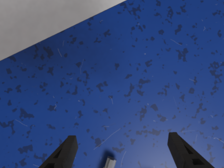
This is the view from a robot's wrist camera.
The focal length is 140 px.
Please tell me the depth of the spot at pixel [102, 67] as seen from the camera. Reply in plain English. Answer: The spot at pixel [102, 67] sits about 0.196 m away.
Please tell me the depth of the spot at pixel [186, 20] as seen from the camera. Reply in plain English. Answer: The spot at pixel [186, 20] sits about 0.201 m away.
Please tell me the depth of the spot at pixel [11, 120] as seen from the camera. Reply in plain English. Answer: The spot at pixel [11, 120] sits about 0.191 m away.
